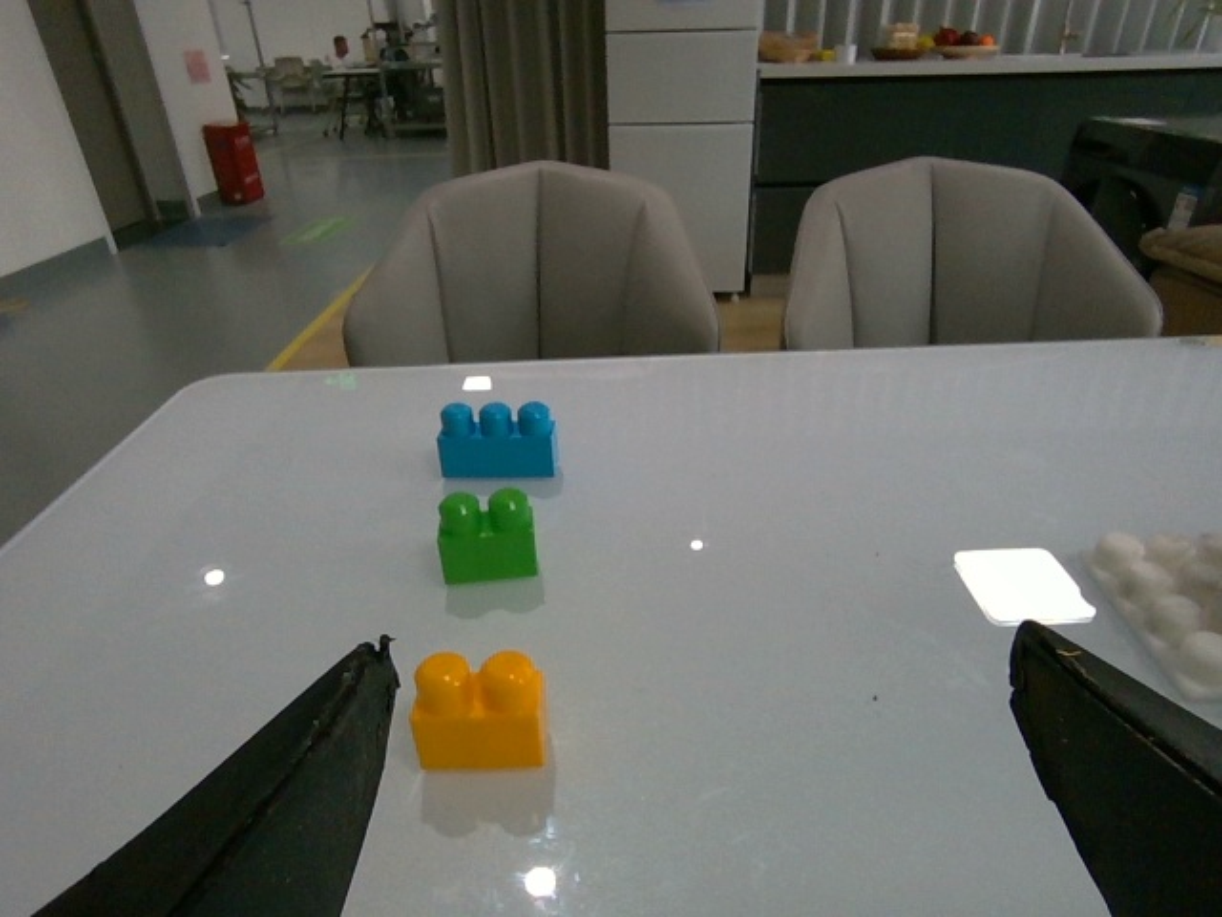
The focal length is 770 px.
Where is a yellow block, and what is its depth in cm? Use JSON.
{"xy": [480, 709], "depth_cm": 36.9}
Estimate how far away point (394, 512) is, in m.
0.604
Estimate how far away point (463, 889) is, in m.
0.334
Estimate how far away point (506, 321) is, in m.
1.080
